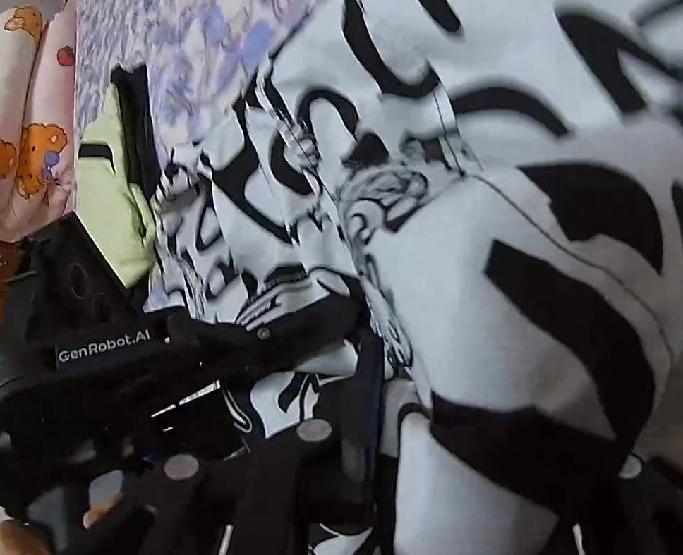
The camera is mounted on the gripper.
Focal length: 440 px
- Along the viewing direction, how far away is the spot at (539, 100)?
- 145 millimeters
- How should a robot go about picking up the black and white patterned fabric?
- It should pinch a raised fold gently and lift slowly, so the loose fabric doesn't snag or slip out.
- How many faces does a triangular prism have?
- A triangular prism has five faces: two triangles and three quadrilaterals.
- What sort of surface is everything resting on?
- Things appear to be lying on a soft cloth with a purple and white pattern, like a bedspread.
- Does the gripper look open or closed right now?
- It's hard to tell, because its dark parts overlap with the fabric and the jaw tips aren't clearly visible.
